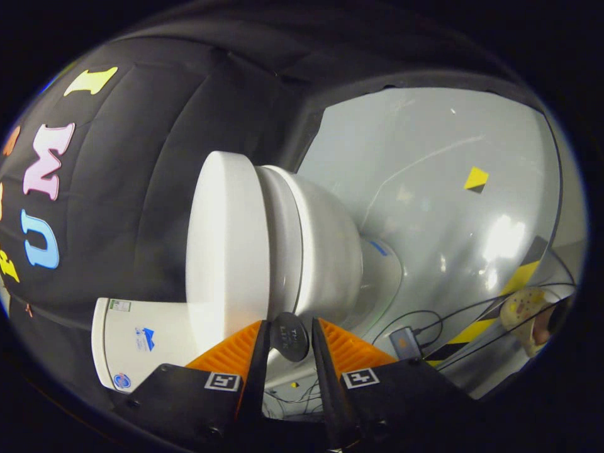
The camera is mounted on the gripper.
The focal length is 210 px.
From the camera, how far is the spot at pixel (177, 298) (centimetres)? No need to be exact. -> 84
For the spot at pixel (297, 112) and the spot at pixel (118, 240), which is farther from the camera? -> spot at pixel (297, 112)
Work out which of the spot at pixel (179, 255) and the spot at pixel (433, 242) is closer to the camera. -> spot at pixel (433, 242)
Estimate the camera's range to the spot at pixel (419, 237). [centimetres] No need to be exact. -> 31
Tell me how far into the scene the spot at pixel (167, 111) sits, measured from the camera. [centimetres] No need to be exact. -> 46
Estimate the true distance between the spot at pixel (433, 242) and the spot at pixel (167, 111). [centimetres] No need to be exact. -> 82
